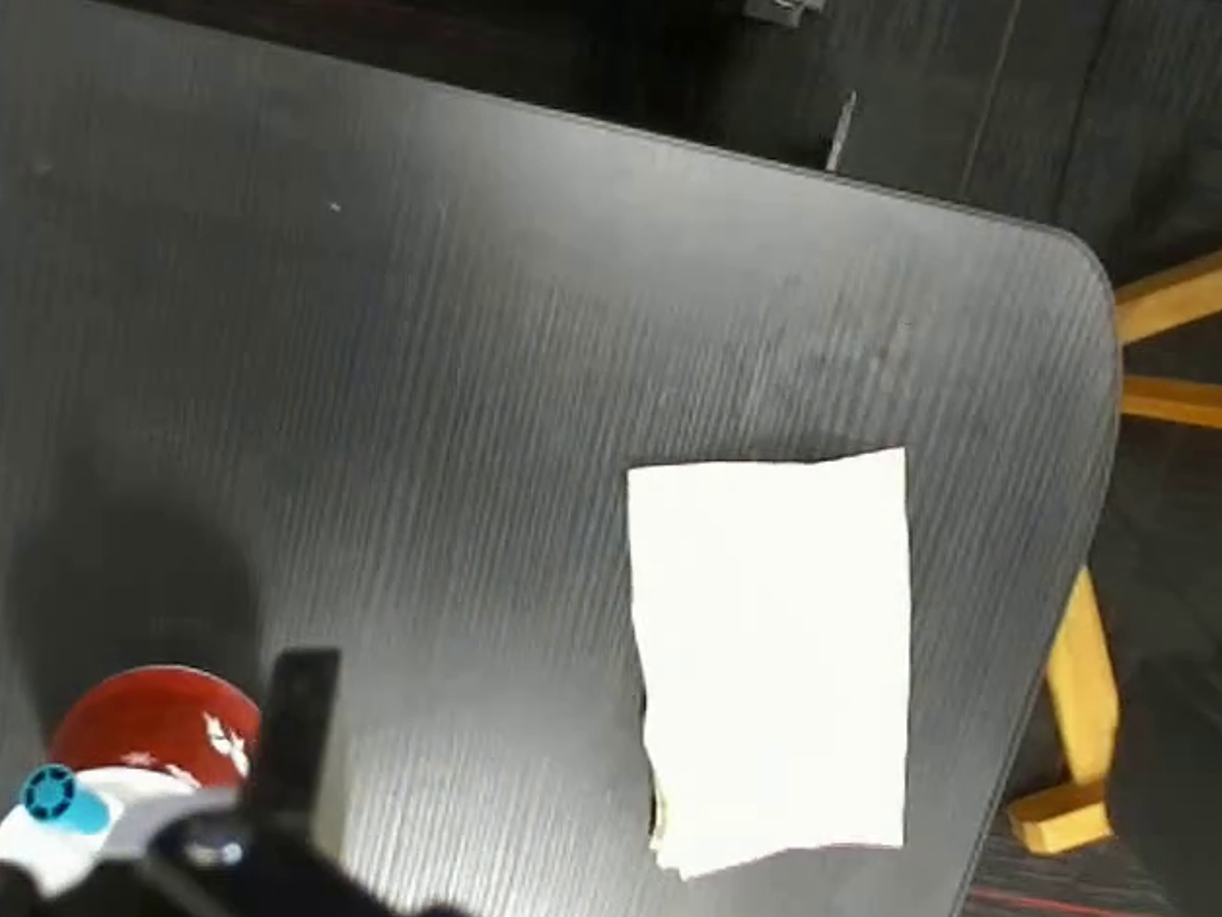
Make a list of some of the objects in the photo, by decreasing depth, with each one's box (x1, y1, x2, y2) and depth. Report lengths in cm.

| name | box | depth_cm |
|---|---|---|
| white folded napkin | [629, 450, 909, 876] | 55.7 |
| red bowl | [49, 666, 261, 789] | 50.8 |

